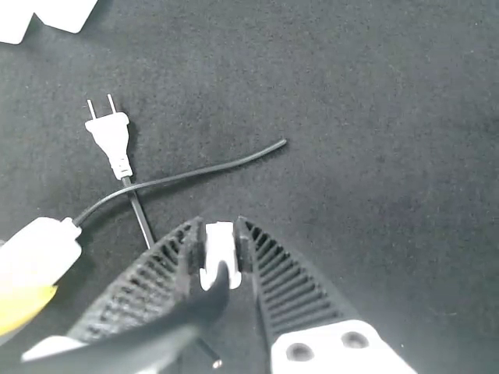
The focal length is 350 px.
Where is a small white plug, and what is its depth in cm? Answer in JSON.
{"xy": [107, 128], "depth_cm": 21.3}
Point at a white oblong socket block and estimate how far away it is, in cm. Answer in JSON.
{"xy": [63, 15], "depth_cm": 22.8}
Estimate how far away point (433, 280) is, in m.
0.186
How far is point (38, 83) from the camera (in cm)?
23.2
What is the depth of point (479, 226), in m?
0.191
